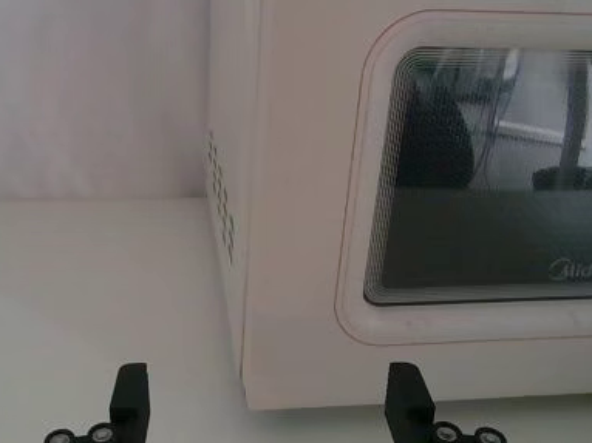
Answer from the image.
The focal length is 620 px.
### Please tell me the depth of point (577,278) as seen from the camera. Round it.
0.32 m.

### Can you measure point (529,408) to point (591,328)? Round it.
0.07 m.

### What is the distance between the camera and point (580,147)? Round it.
0.29 m.

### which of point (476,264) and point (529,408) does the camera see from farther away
Point (529,408).

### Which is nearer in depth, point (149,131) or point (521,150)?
Point (521,150).

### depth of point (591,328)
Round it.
0.33 m.

